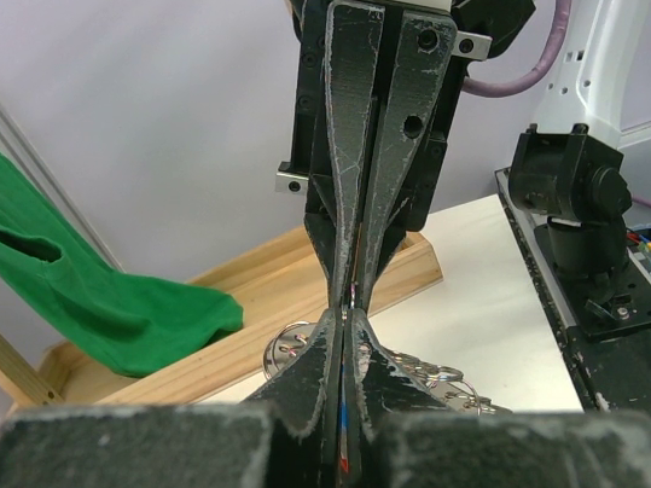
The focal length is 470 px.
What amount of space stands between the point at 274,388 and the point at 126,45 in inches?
30.20

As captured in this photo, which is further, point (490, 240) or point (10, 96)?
point (10, 96)

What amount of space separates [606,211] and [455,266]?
20.9 cm

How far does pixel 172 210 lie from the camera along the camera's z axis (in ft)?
2.767

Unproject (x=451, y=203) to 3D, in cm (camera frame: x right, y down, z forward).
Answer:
(21.0, -6.7, 77.8)

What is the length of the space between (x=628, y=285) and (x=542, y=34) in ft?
1.391

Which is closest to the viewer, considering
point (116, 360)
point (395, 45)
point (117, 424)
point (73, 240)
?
point (117, 424)

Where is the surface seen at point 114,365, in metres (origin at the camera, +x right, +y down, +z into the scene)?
(-0.246, 0.142, 0.557)

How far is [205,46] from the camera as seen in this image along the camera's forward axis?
27.85 inches

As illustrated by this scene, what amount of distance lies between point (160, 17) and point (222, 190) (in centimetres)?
27.1

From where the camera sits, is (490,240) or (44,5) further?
(44,5)

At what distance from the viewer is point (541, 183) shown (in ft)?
1.280

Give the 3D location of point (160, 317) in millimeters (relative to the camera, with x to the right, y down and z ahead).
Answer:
(-239, 106, 692)

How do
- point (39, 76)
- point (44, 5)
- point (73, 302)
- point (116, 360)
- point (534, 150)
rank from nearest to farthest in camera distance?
point (534, 150) → point (73, 302) → point (116, 360) → point (44, 5) → point (39, 76)

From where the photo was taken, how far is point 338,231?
0.177m

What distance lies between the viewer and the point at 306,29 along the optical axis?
0.194m

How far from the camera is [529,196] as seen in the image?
1.336ft

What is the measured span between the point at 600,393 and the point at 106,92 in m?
0.774

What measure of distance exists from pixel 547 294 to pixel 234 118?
20.82 inches

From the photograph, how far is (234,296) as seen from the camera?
0.726 m

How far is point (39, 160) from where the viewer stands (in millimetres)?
827

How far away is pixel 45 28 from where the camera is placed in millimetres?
724

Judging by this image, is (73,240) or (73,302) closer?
(73,302)
